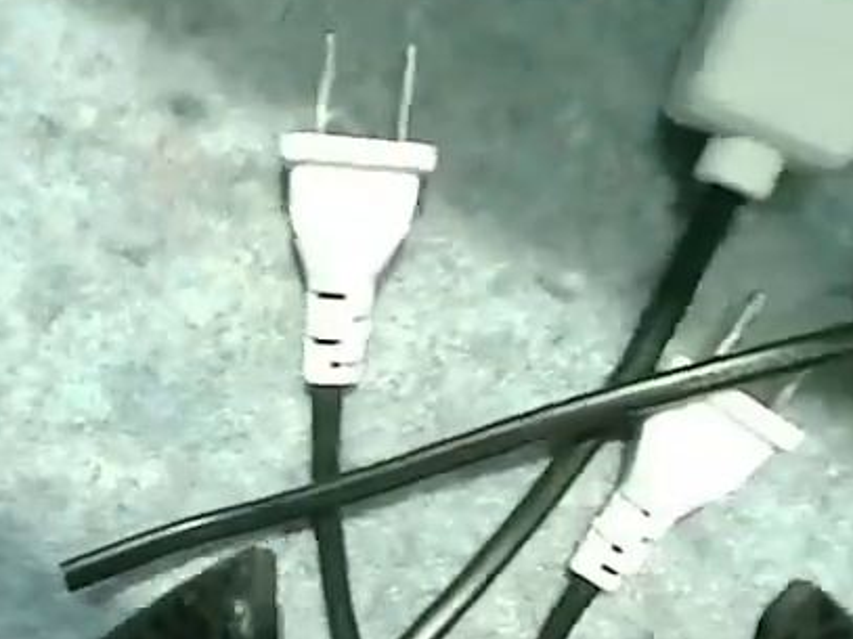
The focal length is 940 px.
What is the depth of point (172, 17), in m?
0.150
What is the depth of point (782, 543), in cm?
16.1
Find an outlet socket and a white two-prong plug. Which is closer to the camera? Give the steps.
Outlet socket: at (822, 11), depth ≈ 13.0 cm
White two-prong plug: at (351, 218), depth ≈ 15.3 cm
Compare the depths: 13.0 < 15.3
Closer to the camera: outlet socket
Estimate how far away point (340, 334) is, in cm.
15.5
